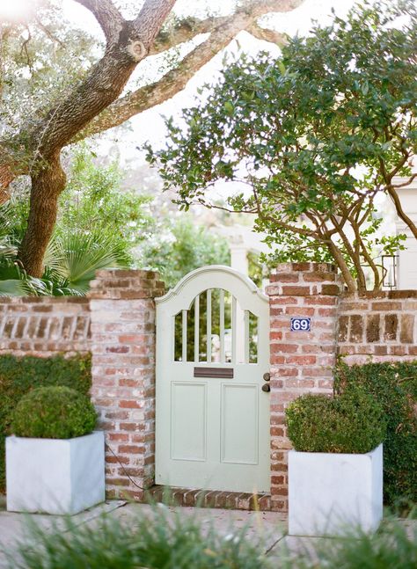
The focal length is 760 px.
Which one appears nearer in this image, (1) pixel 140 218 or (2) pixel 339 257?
(2) pixel 339 257

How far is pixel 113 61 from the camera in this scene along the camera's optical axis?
888 centimetres

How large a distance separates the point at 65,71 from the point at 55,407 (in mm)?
5332

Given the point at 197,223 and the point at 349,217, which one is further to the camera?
the point at 197,223

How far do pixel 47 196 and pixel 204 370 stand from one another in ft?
13.4

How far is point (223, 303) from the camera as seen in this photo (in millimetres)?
6152

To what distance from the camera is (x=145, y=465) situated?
20.9ft

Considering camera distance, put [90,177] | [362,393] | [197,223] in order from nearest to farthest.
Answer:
[362,393], [90,177], [197,223]

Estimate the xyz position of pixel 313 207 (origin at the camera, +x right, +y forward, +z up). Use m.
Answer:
(0.83, 6.04, 0.61)

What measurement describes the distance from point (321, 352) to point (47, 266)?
5.12m

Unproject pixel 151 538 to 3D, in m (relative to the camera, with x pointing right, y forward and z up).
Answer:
(-0.25, 3.35, -1.11)

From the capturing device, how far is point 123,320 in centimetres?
643

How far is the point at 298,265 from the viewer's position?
596cm

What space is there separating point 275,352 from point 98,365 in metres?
1.56

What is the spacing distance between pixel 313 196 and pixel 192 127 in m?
1.46

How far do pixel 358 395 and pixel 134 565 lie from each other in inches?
107

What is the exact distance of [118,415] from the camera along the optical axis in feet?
21.1

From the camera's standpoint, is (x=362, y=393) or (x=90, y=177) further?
(x=90, y=177)

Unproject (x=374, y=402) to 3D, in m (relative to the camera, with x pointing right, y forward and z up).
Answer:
(1.22, 5.60, -0.86)

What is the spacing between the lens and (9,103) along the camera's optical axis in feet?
31.3

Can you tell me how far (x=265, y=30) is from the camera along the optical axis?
1282cm

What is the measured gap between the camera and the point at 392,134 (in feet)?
21.0

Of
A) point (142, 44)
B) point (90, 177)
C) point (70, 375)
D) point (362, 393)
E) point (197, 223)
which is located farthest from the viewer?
point (197, 223)
